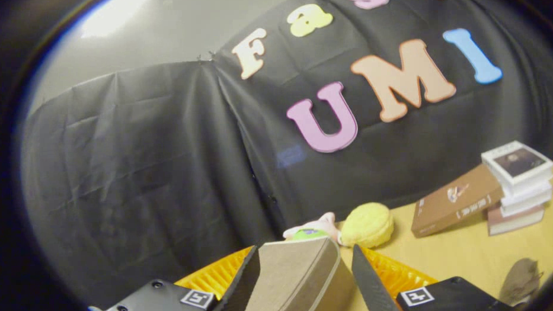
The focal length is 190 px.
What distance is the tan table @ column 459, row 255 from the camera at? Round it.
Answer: The camera is 0.22 meters from the tan table @ column 459, row 255.
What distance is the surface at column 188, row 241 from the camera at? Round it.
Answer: The camera is 0.72 meters from the surface at column 188, row 241.
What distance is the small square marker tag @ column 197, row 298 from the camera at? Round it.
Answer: The camera is 0.06 meters from the small square marker tag @ column 197, row 298.
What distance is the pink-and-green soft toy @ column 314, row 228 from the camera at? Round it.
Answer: The camera is 0.57 meters from the pink-and-green soft toy @ column 314, row 228.
